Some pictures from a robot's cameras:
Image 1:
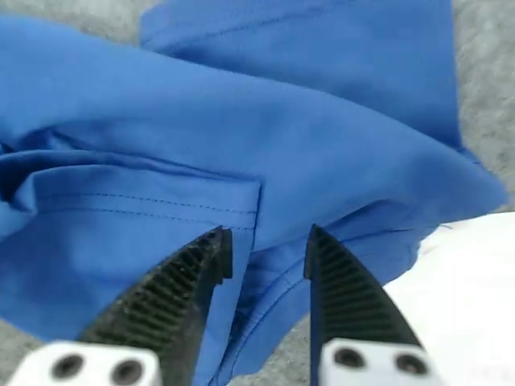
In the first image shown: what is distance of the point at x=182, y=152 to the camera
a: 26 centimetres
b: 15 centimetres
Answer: b: 15 centimetres
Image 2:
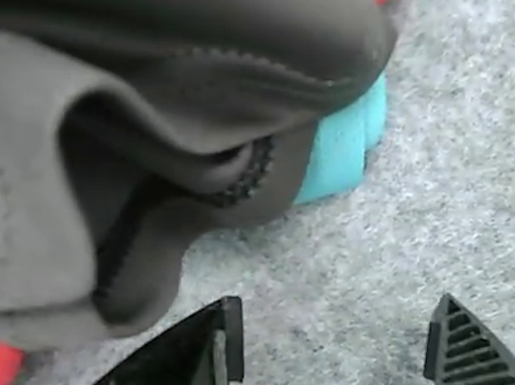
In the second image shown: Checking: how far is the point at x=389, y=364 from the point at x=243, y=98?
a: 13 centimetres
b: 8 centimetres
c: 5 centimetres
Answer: b: 8 centimetres
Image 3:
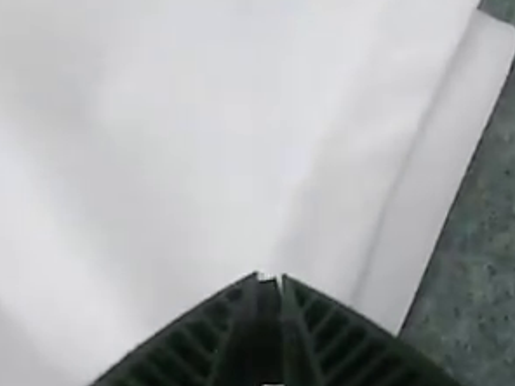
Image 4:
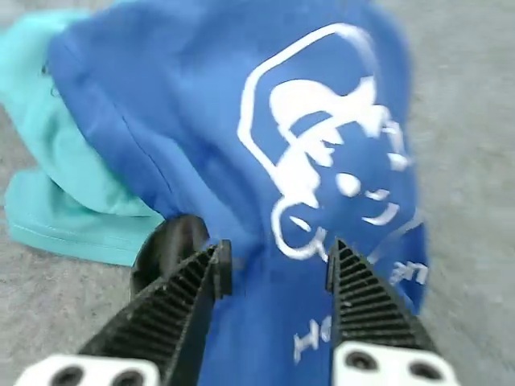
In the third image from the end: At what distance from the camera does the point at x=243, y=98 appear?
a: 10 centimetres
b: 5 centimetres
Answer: a: 10 centimetres
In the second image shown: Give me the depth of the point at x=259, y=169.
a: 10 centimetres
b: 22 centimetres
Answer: a: 10 centimetres
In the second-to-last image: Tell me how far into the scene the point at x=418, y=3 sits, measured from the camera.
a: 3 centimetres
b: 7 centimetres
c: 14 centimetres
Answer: c: 14 centimetres
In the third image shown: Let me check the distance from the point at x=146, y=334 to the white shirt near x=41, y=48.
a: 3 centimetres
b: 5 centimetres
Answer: b: 5 centimetres
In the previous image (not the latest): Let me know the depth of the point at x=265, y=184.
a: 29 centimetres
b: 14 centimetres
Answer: b: 14 centimetres
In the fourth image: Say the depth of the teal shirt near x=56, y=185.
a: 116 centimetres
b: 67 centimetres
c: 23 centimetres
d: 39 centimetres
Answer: c: 23 centimetres
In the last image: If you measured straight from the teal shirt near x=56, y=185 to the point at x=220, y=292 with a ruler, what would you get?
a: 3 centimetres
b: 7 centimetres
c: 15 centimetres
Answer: c: 15 centimetres
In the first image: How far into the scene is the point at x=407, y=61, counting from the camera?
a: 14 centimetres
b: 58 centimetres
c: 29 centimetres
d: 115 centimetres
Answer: a: 14 centimetres
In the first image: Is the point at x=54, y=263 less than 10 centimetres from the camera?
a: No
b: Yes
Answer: a: No
